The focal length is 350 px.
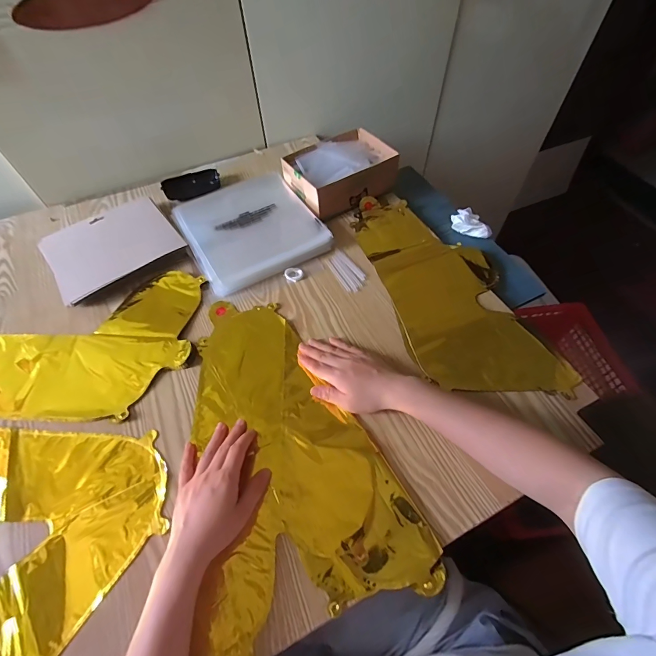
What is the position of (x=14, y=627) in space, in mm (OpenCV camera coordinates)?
(-308, 294, 344)

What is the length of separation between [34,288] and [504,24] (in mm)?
1516

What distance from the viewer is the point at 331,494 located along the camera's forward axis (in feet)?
1.30

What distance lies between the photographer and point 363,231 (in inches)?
25.14

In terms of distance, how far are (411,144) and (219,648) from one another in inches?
44.16

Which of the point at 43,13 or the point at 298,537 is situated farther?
the point at 43,13

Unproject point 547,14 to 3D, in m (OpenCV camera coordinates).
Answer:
(0.662, -0.943, 1.055)

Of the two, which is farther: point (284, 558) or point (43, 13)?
point (43, 13)

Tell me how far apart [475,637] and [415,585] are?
14.5 cm

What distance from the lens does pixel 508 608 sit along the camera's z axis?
453 mm

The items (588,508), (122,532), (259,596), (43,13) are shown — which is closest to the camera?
(588,508)

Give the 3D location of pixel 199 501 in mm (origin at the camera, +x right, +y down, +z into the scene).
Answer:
(-132, 178, 360)

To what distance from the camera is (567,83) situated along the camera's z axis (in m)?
1.07

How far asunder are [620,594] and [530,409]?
0.679ft

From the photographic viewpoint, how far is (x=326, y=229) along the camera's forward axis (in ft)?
1.99

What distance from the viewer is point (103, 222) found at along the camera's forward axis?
2.069 feet

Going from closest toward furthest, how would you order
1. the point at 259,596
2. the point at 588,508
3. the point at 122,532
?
the point at 588,508
the point at 259,596
the point at 122,532

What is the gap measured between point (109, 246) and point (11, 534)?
0.43m

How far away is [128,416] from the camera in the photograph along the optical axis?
18.04 inches

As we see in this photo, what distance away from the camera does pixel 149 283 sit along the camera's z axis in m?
0.59

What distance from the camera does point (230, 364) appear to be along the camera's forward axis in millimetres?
496

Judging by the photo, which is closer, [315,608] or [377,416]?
[315,608]

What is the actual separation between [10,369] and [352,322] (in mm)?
496
